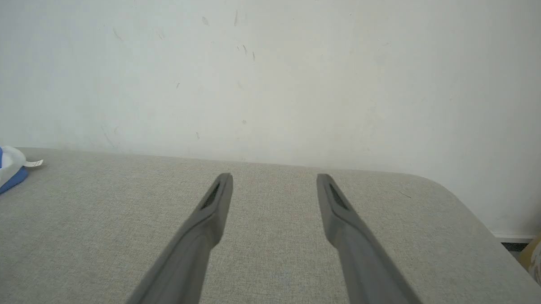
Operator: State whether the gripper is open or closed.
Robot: The gripper is open.
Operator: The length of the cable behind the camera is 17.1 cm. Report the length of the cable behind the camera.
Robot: The cable behind the camera is 17.1 cm long.
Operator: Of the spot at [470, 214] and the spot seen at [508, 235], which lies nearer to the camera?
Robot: the spot at [470, 214]
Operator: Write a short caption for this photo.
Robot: Gripper over a mostly bare grey surface
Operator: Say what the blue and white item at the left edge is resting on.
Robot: the grey surface
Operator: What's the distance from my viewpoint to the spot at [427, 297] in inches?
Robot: approximately 8.6 inches
